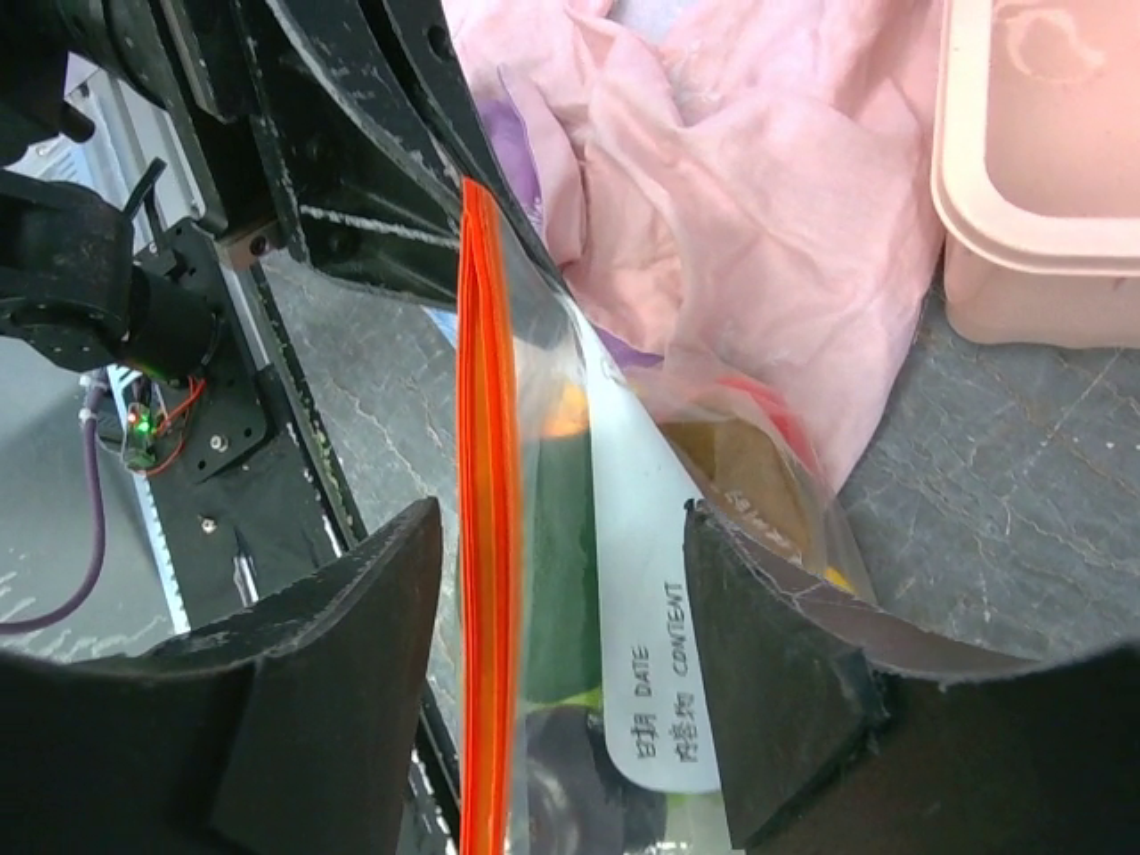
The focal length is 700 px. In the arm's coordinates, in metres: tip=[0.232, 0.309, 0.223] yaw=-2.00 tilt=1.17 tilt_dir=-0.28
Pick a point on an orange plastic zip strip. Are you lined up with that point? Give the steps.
Orange plastic zip strip: pixel (485, 396)
Going straight down, the gripper lands at: (595, 522)
Offset right in the image: about -0.016 m
Offset up in the image: about 0.025 m
Image right, in the arm's axes = (cos(yaw), sin(yaw)) = (cos(-2.00), sin(-2.00)) = (-0.416, -0.909)
Image up, in the arm's axes = (-sin(yaw), cos(yaw)) = (0.909, -0.416)
Move = offset right * image right + offset up * image up = -0.016 * (-0.416, -0.909) + 0.025 * (0.909, -0.416) = (0.029, 0.004) m
New position = tip + move = (0.232, 0.309) + (0.029, 0.004) = (0.261, 0.313) m
Length of the move = sqrt(0.029^2 + 0.004^2) = 0.029 m
Lined up (within 0.02 m)? 0.029 >= 0.02, so no
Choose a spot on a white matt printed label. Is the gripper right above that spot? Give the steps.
White matt printed label: pixel (659, 734)
Going straight down, the gripper lands at: (595, 522)
Offset right in the image: about 0.011 m
Offset up in the image: about -0.052 m
Image right, in the arm's axes = (cos(yaw), sin(yaw)) = (cos(-2.00), sin(-2.00)) = (-0.416, -0.909)
Image up, in the arm's axes = (-sin(yaw), cos(yaw)) = (0.909, -0.416)
Move = offset right * image right + offset up * image up = 0.011 * (-0.416, -0.909) + (-0.052) * (0.909, -0.416) = (-0.052, 0.012) m
New position = tip + move = (0.232, 0.309) + (-0.052, 0.012) = (0.180, 0.321) m
Length of the move = sqrt((-0.052)^2 + 0.012^2) = 0.053 m
Lined up (within 0.02 m)? 0.053 >= 0.02, so no
